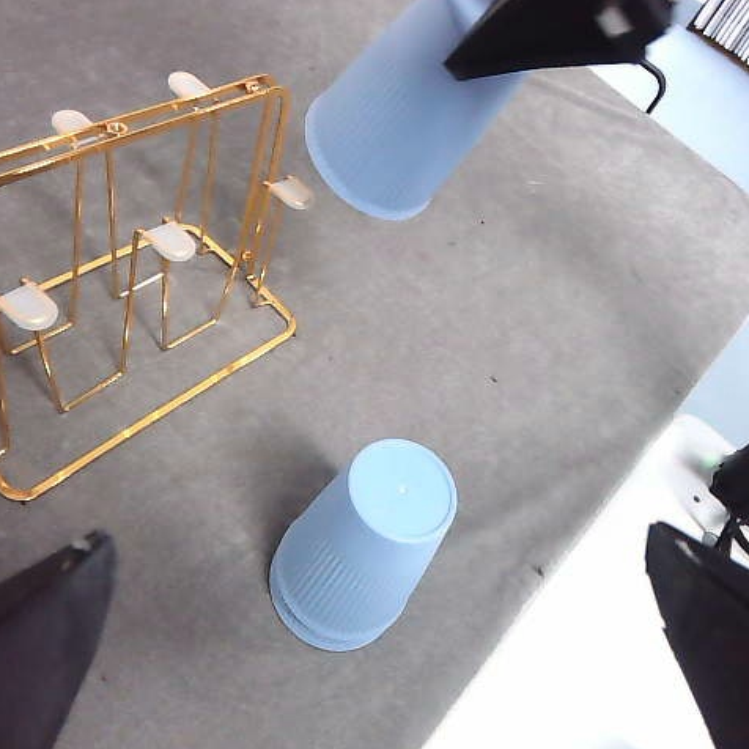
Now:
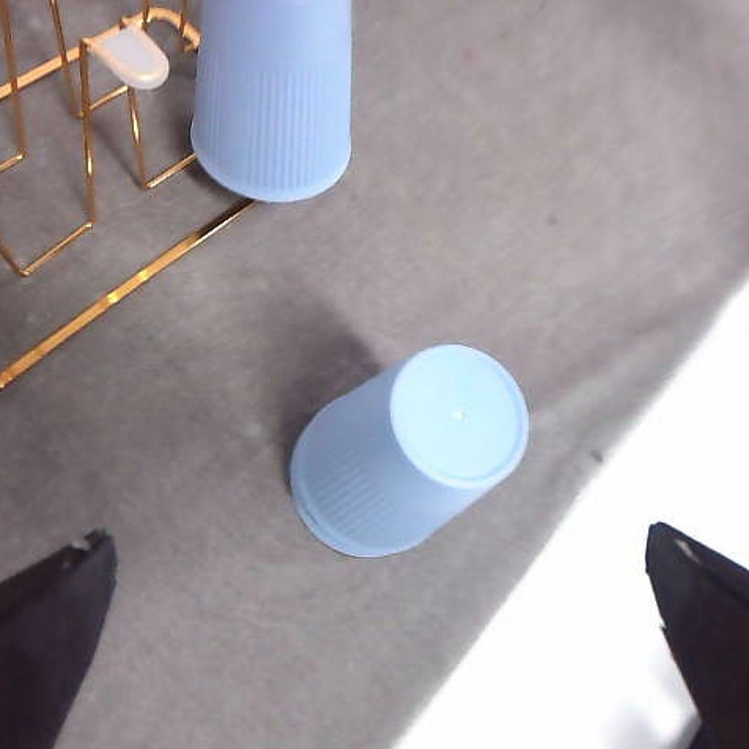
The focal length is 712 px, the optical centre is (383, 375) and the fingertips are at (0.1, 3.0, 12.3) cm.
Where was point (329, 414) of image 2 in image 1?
[301, 518]
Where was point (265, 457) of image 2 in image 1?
[249, 560]
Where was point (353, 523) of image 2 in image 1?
[321, 603]
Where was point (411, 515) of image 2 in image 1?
[371, 580]
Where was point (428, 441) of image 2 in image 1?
[379, 509]
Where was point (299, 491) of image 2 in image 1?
[277, 586]
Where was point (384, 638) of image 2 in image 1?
[348, 725]
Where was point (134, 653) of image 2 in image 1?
[126, 727]
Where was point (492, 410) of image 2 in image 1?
[428, 486]
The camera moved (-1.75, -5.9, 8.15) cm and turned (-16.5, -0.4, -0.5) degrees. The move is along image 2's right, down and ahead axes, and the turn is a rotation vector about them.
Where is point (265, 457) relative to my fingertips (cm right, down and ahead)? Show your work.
Same point in image 1: (249, 560)
Lens distortion: small
Corrected for the turn = (249, 560) rotated by (16.5, 0.4, 0.5) degrees = (258, 350)
Parallax in y = 350 - 457 = -107 px
Pixels from centre = 350 - 375 = -25 px
Depth = (focal length * move down - pixels from centre * move ahead) / parallax = (712 * (-5.9) - (-25) * 8.15) / (-107) = (-4200.8 - (-203.75)) / (-107) = -3997.05 / (-107) = 37.4 cm
Right of the camera = (x - centre x) * depth / focal length = (265 - 383) * 37.4 / 712 = -6.2 cm
Down from the camera = (y - centre y) * depth / focal length = (457 - 375) * 37.4 / 712 = 4.3 cm
From the fingertips = (right, down, depth) - fingertips = (-6.2, 4.3, 37.4) - (0.1, 3.0, 12.3) = (-6.3, 1.3, 25.1) cm
Is that point where the fingertips would close? no
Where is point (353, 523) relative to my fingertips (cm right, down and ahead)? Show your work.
Same point in image 1: (321, 603)
Lens distortion: small
Corrected for the turn = (321, 603) rotated by (16.5, 0.4, 0.5) degrees = (328, 390)
Parallax in y = 390 - 523 = -133 px
Pixels from centre = 390 - 375 = 15 px
Depth = (focal length * move down - pixels from centre * move ahead) / parallax = (712 * (-5.9) - 15 * 8.15) / (-133) = (-4200.8 - 122.25) / (-133) = -4323.05 / (-133) = 32.5 cm
Right of the camera = (x - centre x) * depth / focal length = (353 - 383) * 32.5 / 712 = -1.4 cm
Down from the camera = (y - centre y) * depth / focal length = (523 - 375) * 32.5 / 712 = 6.8 cm
From the fingertips = (right, down, depth) - fingertips = (-1.4, 6.8, 32.5) - (0.1, 3.0, 12.3) = (-1.5, 3.8, 20.2) cm
Is that point where the fingertips would close? no
